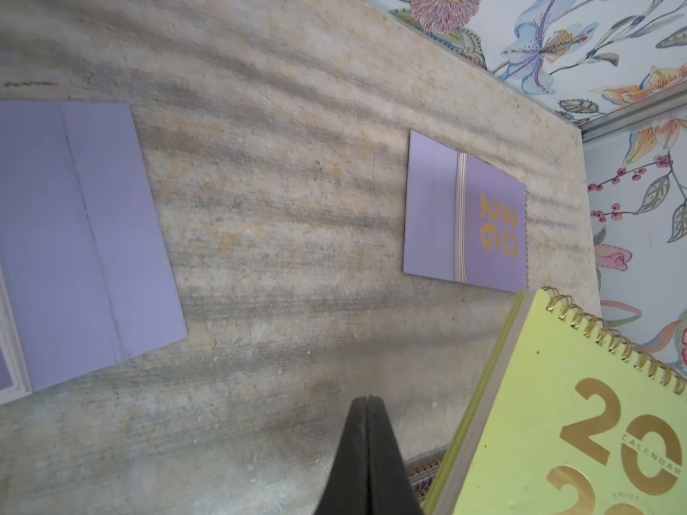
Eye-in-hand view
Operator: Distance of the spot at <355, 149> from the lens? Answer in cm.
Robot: 29.5 cm.
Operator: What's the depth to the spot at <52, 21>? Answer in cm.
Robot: 19.8 cm.
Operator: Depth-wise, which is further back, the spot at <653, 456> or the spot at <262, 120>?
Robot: The spot at <262, 120>.
